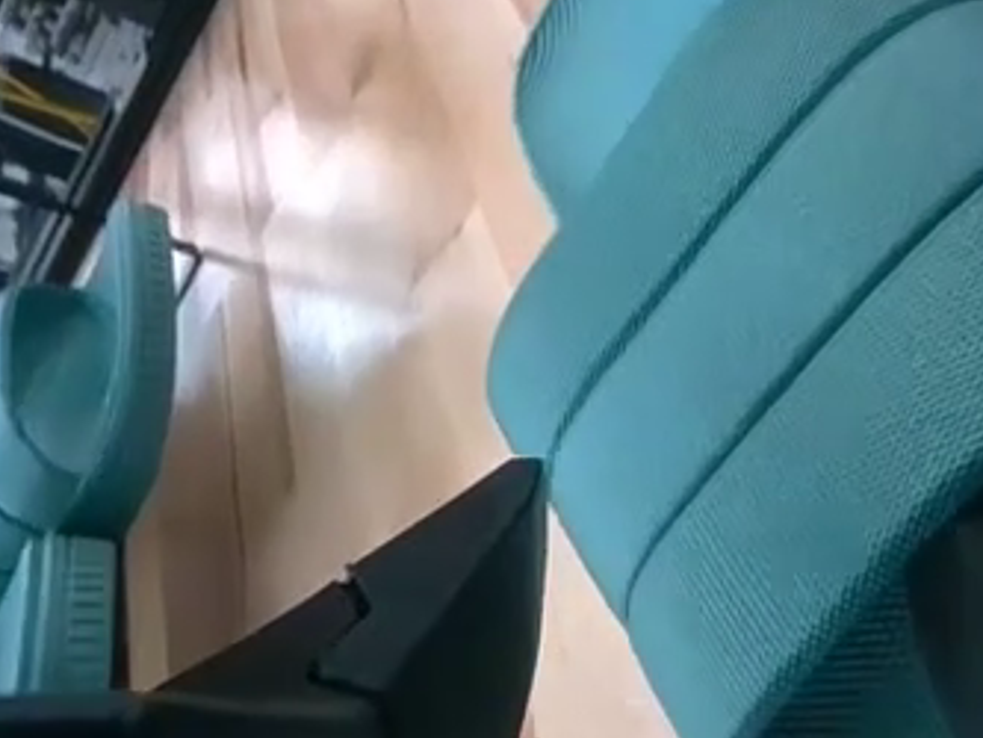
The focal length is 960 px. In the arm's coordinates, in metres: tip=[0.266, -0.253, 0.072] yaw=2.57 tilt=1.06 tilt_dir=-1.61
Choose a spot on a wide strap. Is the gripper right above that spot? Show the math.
Wide strap: pixel (869, 385)
Spot straight below the gripper: (742, 507)
Gap right in the image ≈ 0.018 m
Gap up in the image ≈ 0.011 m
Image right, in the arm's axes = (cos(yaw), sin(yaw)) = (cos(2.57), sin(2.57)) = (-0.841, 0.541)
Image up, in the arm's axes = (-sin(yaw), cos(yaw)) = (-0.541, -0.841)
Move = gap right × image right + gap up × image up = 0.018 × (-0.841, 0.541) + 0.011 × (-0.541, -0.841) = (-0.021, 0.000) m
Goal = tip + move = (0.266, -0.253) + (-0.021, 0.000) = (0.245, -0.253) m
Distance to move = √((-0.021)² + 0.000²) = 0.021 m
Lined up (within 0.02 m)? 0.021 ≥ 0.02, so no
